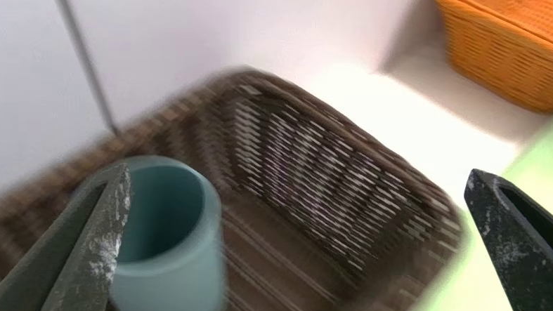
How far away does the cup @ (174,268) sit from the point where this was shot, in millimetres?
Roughly 215 millimetres.
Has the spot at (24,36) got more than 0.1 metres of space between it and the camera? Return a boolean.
true
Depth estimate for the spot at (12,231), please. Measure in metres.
The spot at (12,231) sits about 0.253 metres away.
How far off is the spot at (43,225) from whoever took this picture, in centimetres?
Approximately 26.6 centimetres.
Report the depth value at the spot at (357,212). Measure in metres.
Estimated at 0.306 metres.
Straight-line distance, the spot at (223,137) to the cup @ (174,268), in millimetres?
Just about 145 millimetres.
